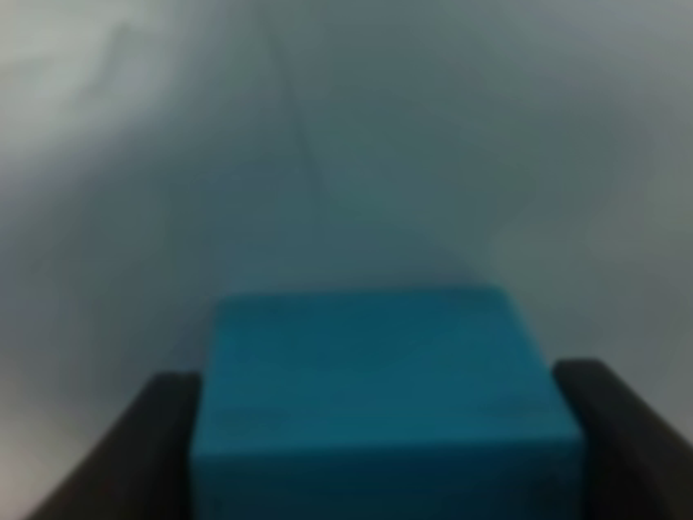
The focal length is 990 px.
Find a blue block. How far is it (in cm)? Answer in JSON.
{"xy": [375, 425], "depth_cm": 10.7}
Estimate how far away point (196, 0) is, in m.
0.122
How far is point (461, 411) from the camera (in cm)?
10.9
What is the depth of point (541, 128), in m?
0.131
